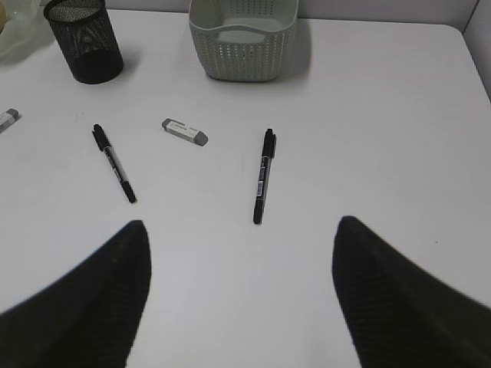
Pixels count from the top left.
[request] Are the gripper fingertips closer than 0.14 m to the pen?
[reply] no
